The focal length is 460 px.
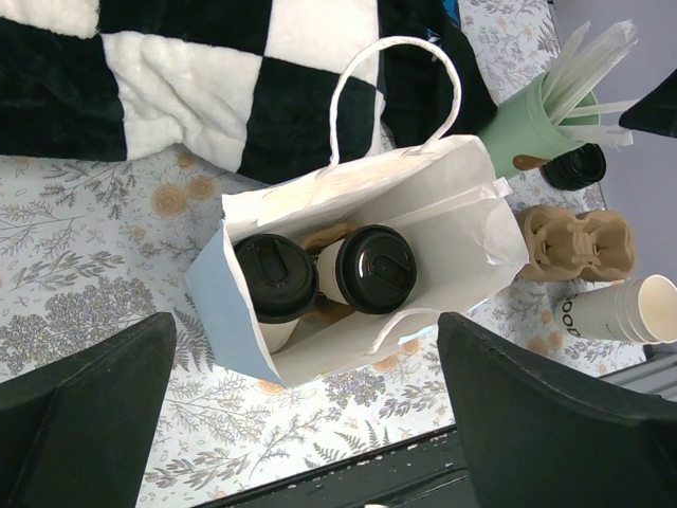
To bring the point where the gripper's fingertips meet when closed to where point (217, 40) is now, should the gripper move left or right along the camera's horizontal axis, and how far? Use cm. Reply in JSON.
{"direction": "left", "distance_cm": 10.1}

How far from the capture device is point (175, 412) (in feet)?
1.58

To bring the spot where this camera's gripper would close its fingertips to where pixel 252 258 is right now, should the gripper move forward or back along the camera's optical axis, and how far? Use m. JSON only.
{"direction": "forward", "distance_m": 0.252}

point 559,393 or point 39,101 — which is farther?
point 39,101

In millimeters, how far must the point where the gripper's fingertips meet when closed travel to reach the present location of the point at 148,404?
55

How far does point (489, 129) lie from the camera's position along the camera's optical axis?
2.157 ft

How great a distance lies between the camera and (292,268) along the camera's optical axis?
16.11 inches

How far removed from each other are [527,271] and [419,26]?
37.0cm

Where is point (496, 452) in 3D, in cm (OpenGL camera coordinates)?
(3.6, -4.5, -10.4)

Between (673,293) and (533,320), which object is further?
(533,320)

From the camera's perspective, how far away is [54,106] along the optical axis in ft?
1.30

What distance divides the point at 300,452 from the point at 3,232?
0.40m

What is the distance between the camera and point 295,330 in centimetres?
51.0

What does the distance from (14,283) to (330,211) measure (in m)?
0.33

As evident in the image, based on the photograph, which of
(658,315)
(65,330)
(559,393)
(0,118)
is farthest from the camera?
(658,315)

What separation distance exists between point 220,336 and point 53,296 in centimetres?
19.5

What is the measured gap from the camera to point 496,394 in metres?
0.10

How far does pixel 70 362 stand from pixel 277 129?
1.388 feet

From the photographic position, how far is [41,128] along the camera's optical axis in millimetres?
399

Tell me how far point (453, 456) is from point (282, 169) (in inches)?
16.97

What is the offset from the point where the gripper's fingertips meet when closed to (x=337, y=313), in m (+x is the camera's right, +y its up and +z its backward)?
(0.009, -0.048, -0.371)

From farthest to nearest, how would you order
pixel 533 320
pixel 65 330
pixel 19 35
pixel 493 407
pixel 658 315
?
pixel 533 320 > pixel 658 315 > pixel 65 330 > pixel 19 35 > pixel 493 407

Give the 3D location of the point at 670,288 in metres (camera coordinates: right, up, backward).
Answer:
(0.439, -0.046, -0.619)

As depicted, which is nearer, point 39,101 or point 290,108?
point 39,101

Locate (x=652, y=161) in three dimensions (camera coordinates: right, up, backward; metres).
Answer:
(0.550, 0.163, -0.823)

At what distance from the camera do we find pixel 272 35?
0.43 m

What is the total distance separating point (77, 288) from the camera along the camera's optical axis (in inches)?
18.34
